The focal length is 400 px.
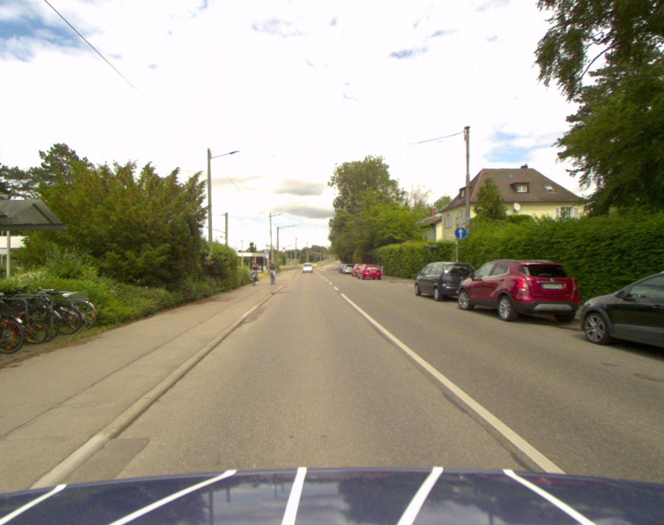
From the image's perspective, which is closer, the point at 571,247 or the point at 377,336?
the point at 377,336

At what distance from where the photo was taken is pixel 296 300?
17744 mm

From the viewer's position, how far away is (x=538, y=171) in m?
45.8

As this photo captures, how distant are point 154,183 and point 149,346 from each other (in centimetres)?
845

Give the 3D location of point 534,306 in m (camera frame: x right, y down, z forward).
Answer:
(4.86, 1.09, 10.17)

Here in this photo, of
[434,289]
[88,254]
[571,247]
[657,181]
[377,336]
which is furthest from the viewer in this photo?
[657,181]

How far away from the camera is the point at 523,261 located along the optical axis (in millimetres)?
16925

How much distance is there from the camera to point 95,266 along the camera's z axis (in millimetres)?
11984

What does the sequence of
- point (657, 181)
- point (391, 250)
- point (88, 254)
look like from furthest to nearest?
point (391, 250) → point (657, 181) → point (88, 254)

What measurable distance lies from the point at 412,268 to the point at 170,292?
24.3 meters

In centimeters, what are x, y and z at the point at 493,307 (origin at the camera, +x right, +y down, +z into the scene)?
(444, 125, 1154)

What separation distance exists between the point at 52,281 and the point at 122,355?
469cm

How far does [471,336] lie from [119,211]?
11.0m

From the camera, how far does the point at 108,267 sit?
12147 millimetres

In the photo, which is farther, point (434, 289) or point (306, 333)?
point (434, 289)

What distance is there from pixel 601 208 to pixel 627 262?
30.9ft

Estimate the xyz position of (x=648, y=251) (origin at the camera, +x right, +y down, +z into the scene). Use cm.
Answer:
(826, -29, 1127)

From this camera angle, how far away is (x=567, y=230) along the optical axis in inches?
581

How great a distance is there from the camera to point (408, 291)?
23126 millimetres

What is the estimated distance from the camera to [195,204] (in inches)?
615

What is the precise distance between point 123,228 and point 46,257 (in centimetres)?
254

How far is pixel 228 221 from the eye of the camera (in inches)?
1460

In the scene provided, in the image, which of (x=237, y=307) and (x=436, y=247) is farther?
(x=436, y=247)
